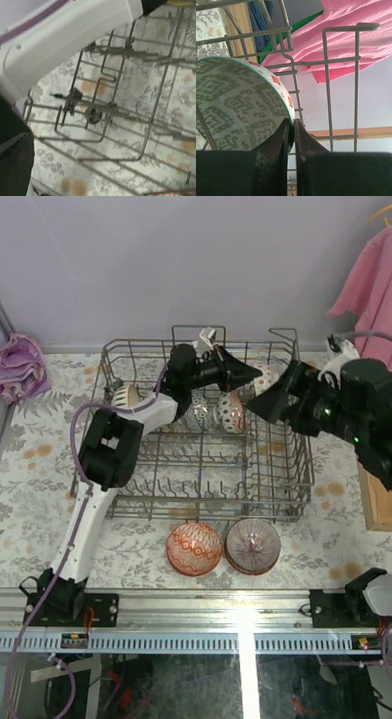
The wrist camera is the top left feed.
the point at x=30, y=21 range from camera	360 millimetres
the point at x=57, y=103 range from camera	765 millimetres
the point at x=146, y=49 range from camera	604 millimetres
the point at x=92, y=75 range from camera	695 millimetres
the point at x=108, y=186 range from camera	630 millimetres
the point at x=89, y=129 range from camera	681 millimetres
